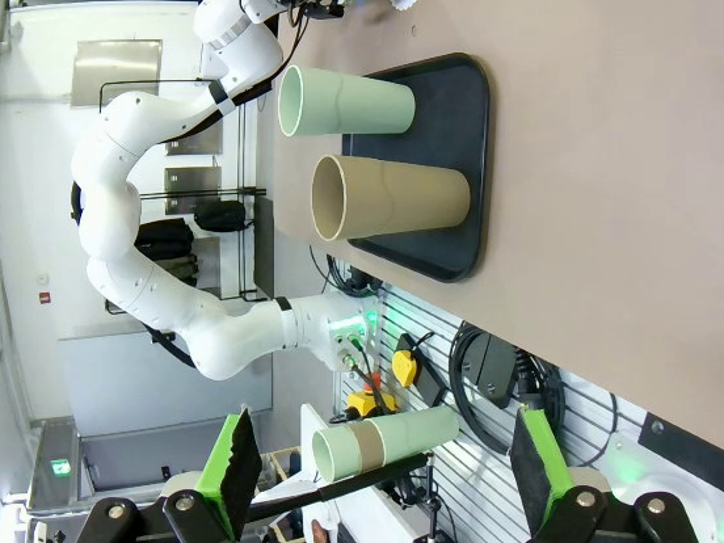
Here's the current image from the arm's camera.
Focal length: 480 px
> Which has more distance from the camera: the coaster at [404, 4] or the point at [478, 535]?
point at [478, 535]
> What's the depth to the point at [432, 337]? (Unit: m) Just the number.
0.840
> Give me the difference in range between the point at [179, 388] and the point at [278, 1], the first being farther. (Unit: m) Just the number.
3.396
